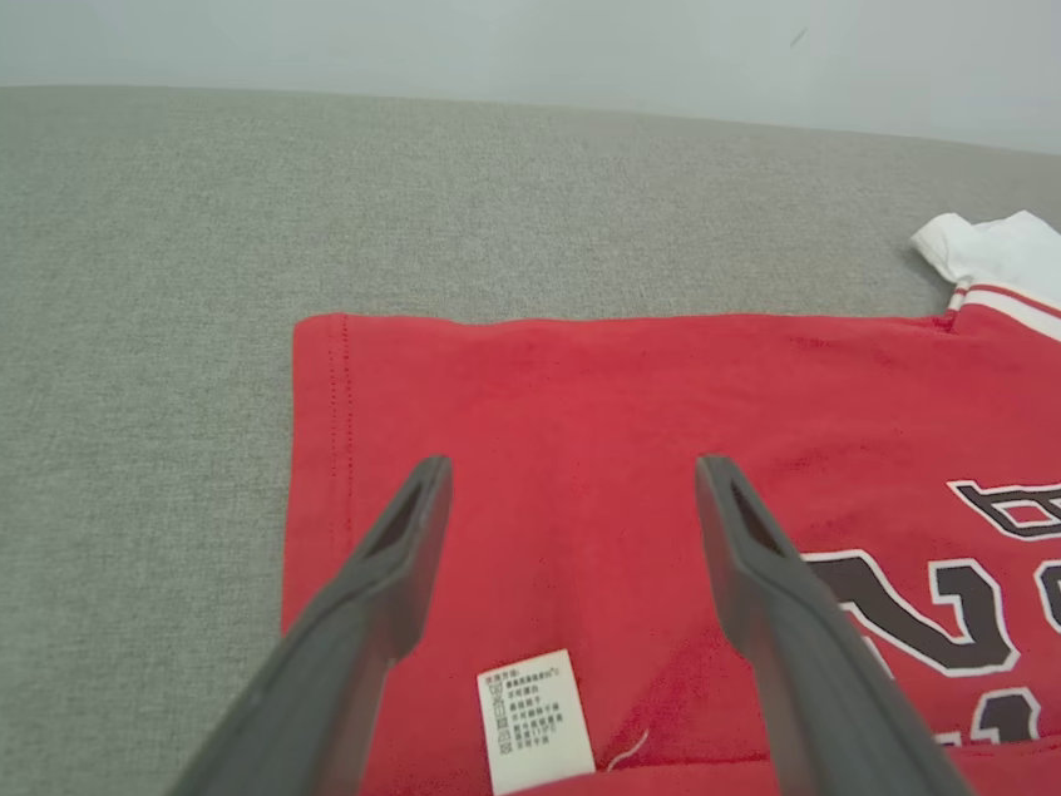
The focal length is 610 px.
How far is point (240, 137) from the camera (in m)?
0.295
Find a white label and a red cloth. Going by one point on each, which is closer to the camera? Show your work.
White label: pixel (534, 718), depth ~ 15.8 cm
Red cloth: pixel (645, 403), depth ~ 21.8 cm
Depths: 15.8 < 21.8
Closer: white label
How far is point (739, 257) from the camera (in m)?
0.278
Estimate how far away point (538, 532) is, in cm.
18.7
